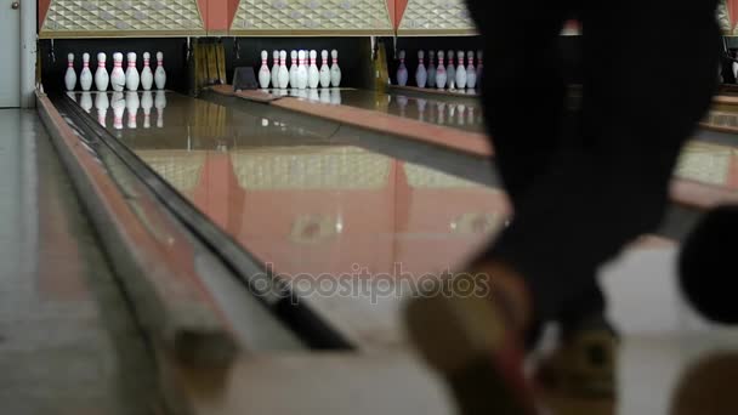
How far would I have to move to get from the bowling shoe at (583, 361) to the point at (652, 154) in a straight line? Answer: 1.3 feet
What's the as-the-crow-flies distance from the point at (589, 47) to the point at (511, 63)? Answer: 0.7 feet
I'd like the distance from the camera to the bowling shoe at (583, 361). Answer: 9.1 feet
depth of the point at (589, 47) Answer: 8.5 feet
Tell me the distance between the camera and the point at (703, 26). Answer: 8.5 feet
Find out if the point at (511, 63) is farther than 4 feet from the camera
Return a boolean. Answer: true
